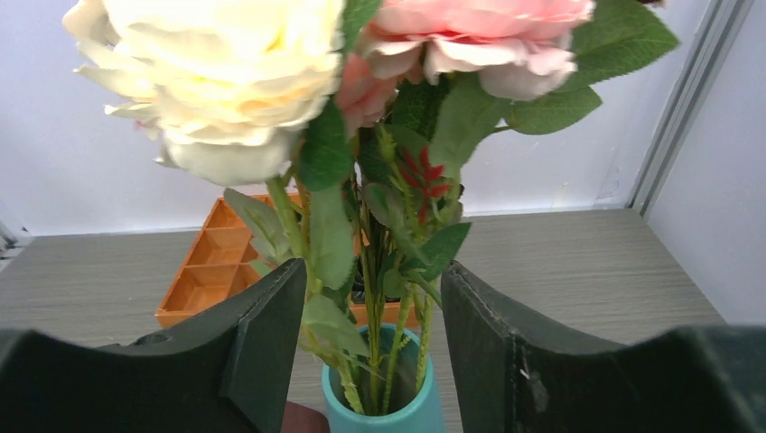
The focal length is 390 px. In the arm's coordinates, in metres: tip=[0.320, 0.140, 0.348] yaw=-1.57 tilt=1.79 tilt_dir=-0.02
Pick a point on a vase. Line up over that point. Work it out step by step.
Vase: at (418, 417)
Going straight down, the gripper lands at: (393, 418)
Offset right in the image ≈ 0.015 m
Offset up in the image ≈ 0.006 m
Image right, in the arm's axes = (cos(yaw), sin(yaw)) = (cos(-1.57), sin(-1.57)) = (0.001, -1.000)
Image up, in the arm's axes = (-sin(yaw), cos(yaw)) = (1.000, 0.001)
Move = offset right × image right + offset up × image up = 0.015 × (0.001, -1.000) + 0.006 × (1.000, 0.001) = (0.006, -0.015) m
Goal = tip + move = (0.320, 0.140) + (0.006, -0.015) = (0.326, 0.125) m
Length of the move = √(0.006² + (-0.015)²) = 0.016 m
Already lined up (within 0.02 m)? 0.016 < 0.02, so yes
